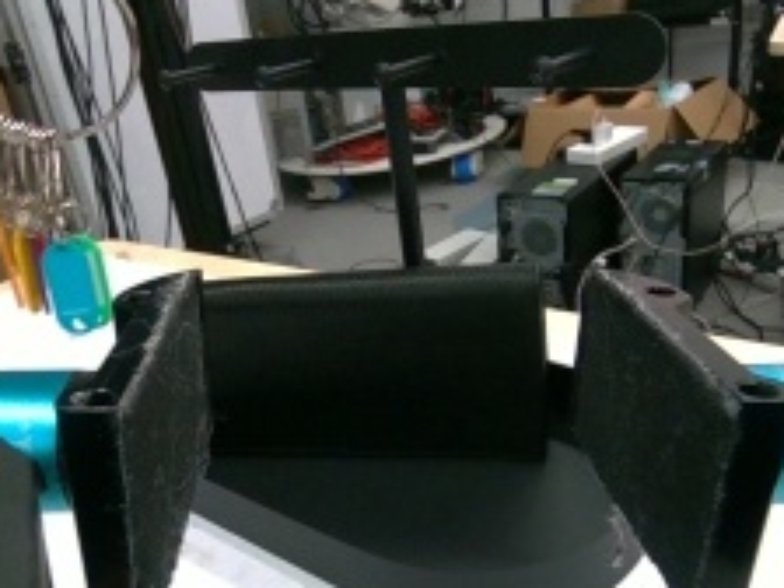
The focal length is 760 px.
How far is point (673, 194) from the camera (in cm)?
158.8
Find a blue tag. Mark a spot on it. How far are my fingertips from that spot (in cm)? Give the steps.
Where the fingertips would meet: pixel (392, 414), depth ≈ 11.2 cm
Blue tag: pixel (75, 281), depth ≈ 38.1 cm
Ahead = object depth - fingertip depth = 38.1 - 11.2 = 26.9 cm
Right of the fingertips ≈ -13.8 cm
Down from the fingertips ≈ -5.1 cm
Straight-line distance = √(ahead² + right² + down²) = √(26.9² + (-13.8)² + (-5.1)²) = 30.7 cm
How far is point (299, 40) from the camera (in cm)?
35.2
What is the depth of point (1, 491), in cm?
6.9
